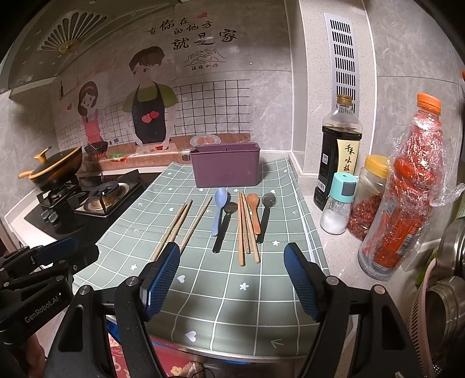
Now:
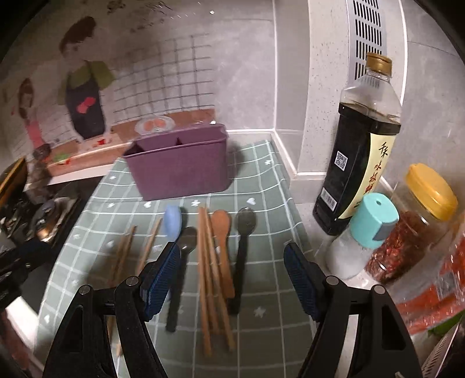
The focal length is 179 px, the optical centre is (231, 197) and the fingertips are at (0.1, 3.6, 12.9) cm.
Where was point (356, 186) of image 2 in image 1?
[333, 172]
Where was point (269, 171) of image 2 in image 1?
[286, 175]
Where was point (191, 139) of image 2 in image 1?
[236, 149]
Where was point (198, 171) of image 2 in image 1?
[239, 171]
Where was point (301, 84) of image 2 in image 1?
[304, 117]
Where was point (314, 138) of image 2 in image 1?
[312, 150]
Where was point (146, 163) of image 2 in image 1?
[204, 161]
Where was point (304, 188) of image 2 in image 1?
[307, 183]
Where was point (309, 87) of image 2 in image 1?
[308, 119]
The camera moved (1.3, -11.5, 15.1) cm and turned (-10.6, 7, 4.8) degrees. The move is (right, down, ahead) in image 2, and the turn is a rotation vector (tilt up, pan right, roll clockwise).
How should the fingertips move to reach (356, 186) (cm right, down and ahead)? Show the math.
Match in image 1: (333, 172)
Lens distortion: too large to triangulate
Depth ~ 18.2 cm
Right of the camera ~ 15.4 cm
Down from the camera ~ -1.4 cm
Offset = (right, down, depth) - fingertips = (15.4, -1.4, 18.2) - (0.1, 3.6, 12.9) = (15.3, -5.0, 5.3) cm
If I closed now, would that point be between the fingertips? no
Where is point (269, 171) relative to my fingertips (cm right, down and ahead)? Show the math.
Match in image 1: (286, 175)
Lens distortion: small
Corrected for the turn = (286, 175) rotated by (10.6, -7, -4.8) degrees = (261, 138)
Shift in y = 138 - 171 = -33 px
Pixels from centre = 138 - 197 = -59 px
Depth = (focal length * move down - pixels from centre * move ahead) / shift = (179 * (-11.5) - (-59) * 15.1) / (-33) = (-2058.5 - (-890.9)) / (-33) = -1167.6 / (-33) = 35.4 cm
Right of the camera ~ 7.6 cm
Down from the camera ~ -5.3 cm
Offset = (right, down, depth) - fingertips = (7.6, -5.3, 35.4) - (0.1, 3.6, 12.9) = (7.5, -8.9, 22.5) cm
If I closed now, would that point be between the fingertips? no
